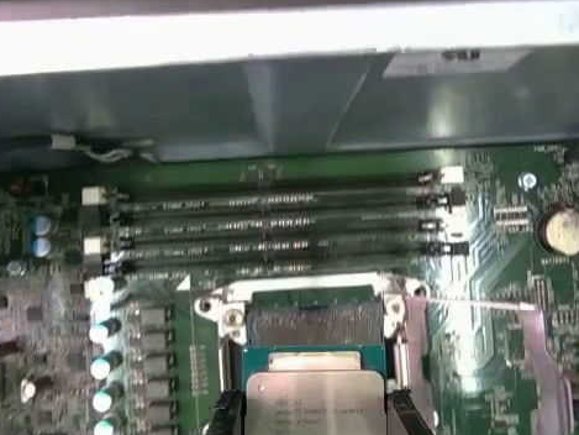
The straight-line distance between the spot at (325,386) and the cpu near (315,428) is 13 mm.
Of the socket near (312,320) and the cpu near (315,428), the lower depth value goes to the cpu.
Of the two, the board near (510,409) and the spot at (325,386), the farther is the board near (510,409).
